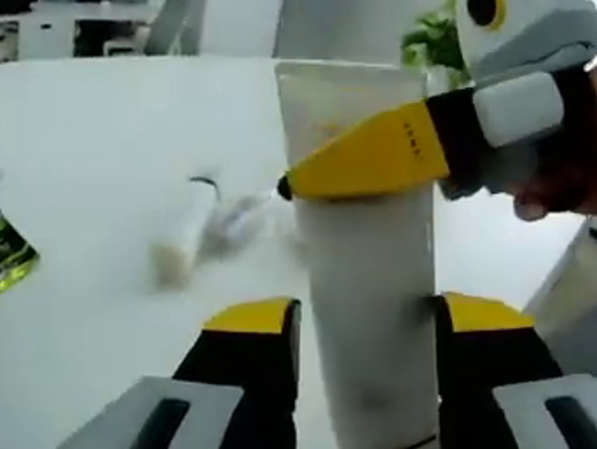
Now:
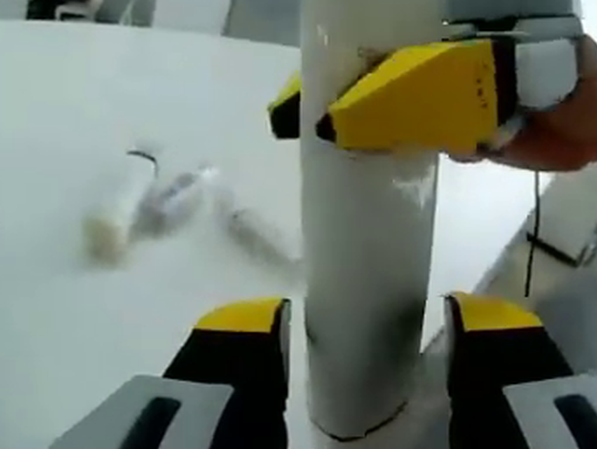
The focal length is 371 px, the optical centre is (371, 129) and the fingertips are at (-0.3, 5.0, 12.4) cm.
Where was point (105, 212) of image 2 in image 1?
[171, 239]
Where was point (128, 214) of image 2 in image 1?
[193, 240]
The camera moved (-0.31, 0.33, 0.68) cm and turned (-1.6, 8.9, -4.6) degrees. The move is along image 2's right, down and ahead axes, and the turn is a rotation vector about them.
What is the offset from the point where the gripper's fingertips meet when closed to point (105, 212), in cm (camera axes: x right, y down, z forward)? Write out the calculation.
In image 1: (171, 239)
Lens distortion: too large to triangulate
Depth by eye ≈ 23.9 cm
Right of the camera ≈ -21.6 cm
Down from the camera ≈ 6.7 cm
Offset = (right, down, depth) − fingertips = (-21.6, 6.7, 23.9) − (-0.3, 5.0, 12.4) = (-21.3, 1.7, 11.5) cm
Between the fingers? no
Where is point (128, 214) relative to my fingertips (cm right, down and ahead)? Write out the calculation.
In image 1: (193, 240)
Lens distortion: too large to triangulate
Depth by eye ≈ 26.5 cm
Right of the camera ≈ -21.0 cm
Down from the camera ≈ 7.3 cm
Offset = (right, down, depth) − fingertips = (-21.0, 7.3, 26.5) − (-0.3, 5.0, 12.4) = (-20.7, 2.3, 14.1) cm
Between the fingers? no
